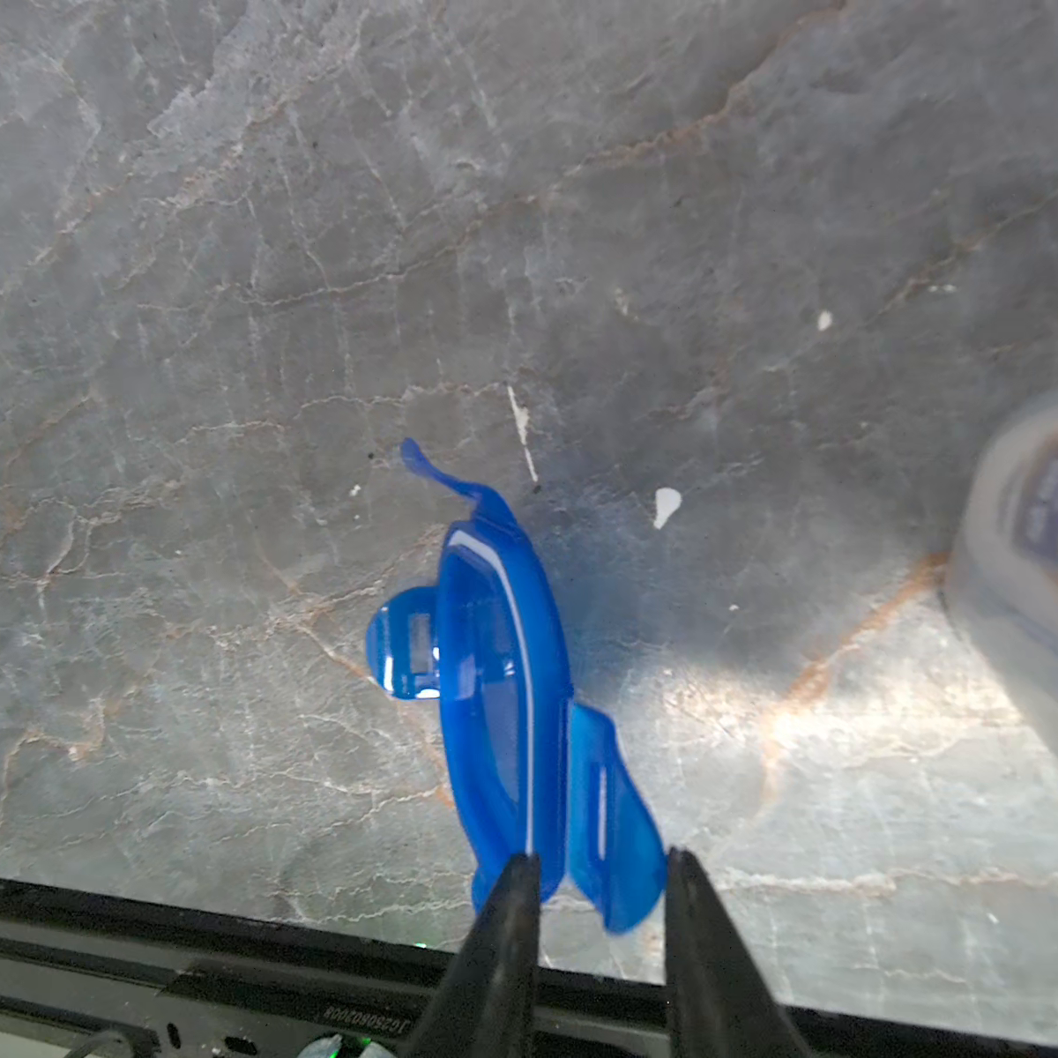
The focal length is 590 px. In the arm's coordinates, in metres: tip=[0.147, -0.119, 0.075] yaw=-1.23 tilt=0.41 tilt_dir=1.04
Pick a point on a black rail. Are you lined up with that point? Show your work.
Black rail: at (168, 953)
Where the gripper would land: (667, 688)
Error right in the image ≈ -0.200 m
Error up in the image ≈ -0.127 m
Image right, in the arm's axes = (cos(yaw), sin(yaw)) = (cos(-1.23), sin(-1.23)) = (0.334, -0.942)
Image up, in the arm's axes = (-sin(yaw), cos(yaw)) = (0.942, 0.334)
Move = error right · image right + error up · image up = -0.200 · (0.334, -0.942) + (-0.127) · (0.942, 0.334) = (-0.186, 0.146) m
New position = tip + move = (0.147, -0.119) + (-0.186, 0.146) = (-0.039, 0.027) m
Distance to move = √((-0.186)² + 0.146²) = 0.236 m
Lined up (within 0.02 m)? 0.236 ≥ 0.02, so no
